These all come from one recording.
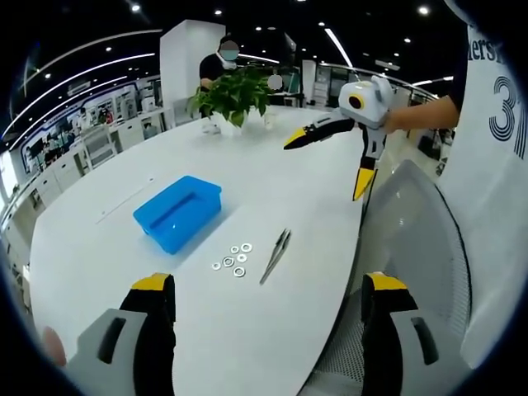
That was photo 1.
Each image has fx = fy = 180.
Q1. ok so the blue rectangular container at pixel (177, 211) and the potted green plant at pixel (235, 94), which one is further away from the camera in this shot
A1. the potted green plant

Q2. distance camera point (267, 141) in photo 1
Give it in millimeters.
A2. 723 mm

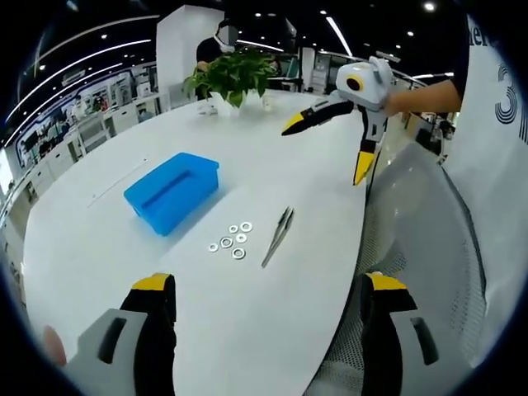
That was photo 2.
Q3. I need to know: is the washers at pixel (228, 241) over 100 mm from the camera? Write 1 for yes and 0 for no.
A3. 1

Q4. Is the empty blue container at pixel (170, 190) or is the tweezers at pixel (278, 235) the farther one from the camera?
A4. the empty blue container

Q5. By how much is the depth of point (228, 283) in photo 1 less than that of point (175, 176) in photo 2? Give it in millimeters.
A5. 116 mm

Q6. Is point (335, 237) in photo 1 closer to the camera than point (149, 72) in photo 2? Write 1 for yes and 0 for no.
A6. 1

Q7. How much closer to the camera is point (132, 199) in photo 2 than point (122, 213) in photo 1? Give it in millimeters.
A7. 80 mm

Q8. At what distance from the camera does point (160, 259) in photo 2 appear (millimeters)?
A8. 216 mm

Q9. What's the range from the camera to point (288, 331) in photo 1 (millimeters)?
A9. 180 mm

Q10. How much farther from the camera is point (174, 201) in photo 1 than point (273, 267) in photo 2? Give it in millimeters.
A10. 148 mm

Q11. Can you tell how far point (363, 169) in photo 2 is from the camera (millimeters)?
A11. 202 mm

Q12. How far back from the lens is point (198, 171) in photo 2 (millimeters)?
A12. 357 mm

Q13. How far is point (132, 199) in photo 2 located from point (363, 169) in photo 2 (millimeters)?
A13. 396 mm

